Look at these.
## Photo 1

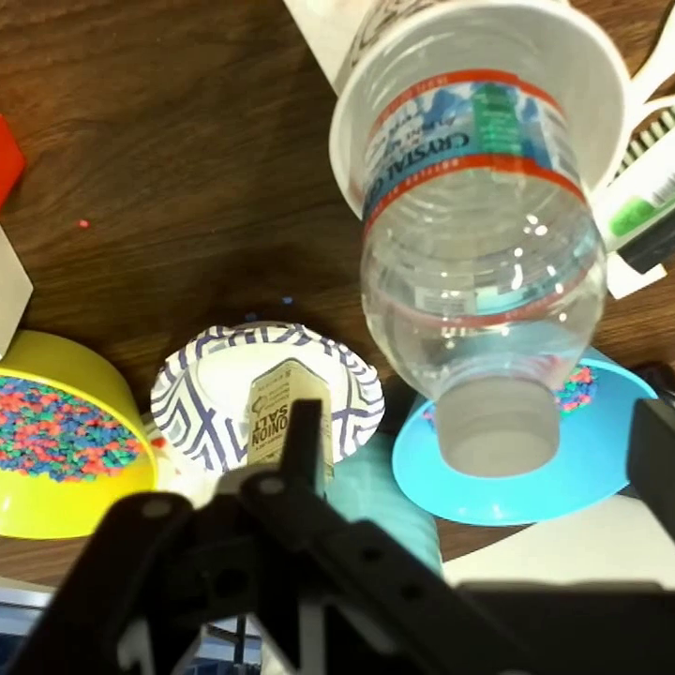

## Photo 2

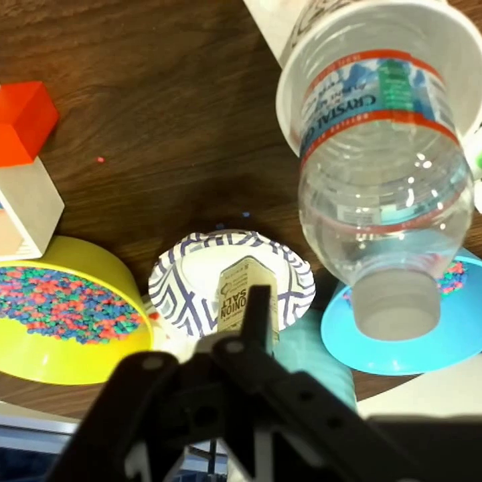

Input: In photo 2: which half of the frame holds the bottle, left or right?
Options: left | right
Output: right
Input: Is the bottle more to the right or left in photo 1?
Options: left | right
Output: right
